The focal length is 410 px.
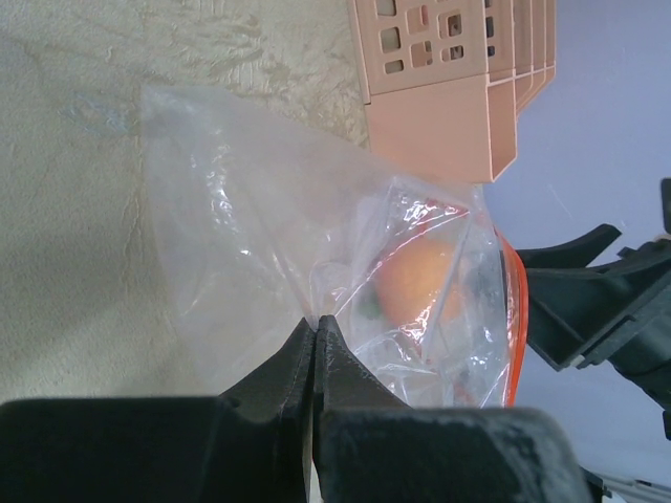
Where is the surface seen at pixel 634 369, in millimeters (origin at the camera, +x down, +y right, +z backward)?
(77, 199, -272)

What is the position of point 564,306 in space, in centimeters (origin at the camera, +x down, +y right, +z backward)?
(3.3, 14.1, -25.6)

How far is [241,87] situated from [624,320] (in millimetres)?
256

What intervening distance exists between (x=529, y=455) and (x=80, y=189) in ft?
0.529

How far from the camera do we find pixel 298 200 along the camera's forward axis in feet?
0.777

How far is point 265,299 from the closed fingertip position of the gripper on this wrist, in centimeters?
7.4

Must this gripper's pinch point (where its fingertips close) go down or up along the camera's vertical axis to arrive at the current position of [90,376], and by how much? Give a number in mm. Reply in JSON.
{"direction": "down", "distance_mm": 21}

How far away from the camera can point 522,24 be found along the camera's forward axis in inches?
14.21

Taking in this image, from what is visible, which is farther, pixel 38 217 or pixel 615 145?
pixel 615 145

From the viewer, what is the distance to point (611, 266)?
247 millimetres

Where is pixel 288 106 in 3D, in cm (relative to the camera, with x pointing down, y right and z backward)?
(-8.5, -3.0, -23.3)

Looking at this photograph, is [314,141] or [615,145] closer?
[314,141]

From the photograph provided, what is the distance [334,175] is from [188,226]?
4.42 inches

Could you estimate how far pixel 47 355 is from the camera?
138mm

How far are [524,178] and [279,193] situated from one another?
46.8 centimetres

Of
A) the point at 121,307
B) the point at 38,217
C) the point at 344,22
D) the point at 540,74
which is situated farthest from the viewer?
the point at 540,74

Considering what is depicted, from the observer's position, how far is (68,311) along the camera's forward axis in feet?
0.470

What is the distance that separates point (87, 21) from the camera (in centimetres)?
14.3

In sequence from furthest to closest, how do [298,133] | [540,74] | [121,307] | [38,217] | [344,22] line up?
[540,74], [344,22], [298,133], [121,307], [38,217]

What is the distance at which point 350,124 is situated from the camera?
28.7cm

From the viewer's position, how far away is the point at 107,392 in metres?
0.156

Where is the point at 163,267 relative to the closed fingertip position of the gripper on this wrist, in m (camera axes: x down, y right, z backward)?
(-0.019, -0.067, -0.024)

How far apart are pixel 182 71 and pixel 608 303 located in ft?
0.873

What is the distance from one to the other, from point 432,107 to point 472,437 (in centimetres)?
27.3

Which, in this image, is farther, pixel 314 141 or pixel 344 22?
pixel 344 22

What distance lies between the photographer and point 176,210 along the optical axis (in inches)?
6.96

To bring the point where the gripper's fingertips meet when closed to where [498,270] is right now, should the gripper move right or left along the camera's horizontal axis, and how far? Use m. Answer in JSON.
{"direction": "right", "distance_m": 0.104}
